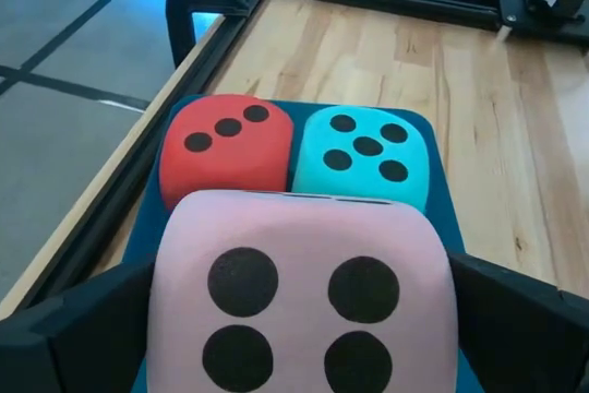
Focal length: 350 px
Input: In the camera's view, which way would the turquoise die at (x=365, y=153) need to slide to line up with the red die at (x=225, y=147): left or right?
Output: Left.
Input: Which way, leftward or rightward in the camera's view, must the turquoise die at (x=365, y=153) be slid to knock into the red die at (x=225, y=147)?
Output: Leftward.
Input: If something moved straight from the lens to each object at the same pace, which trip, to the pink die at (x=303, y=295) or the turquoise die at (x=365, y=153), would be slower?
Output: The turquoise die.
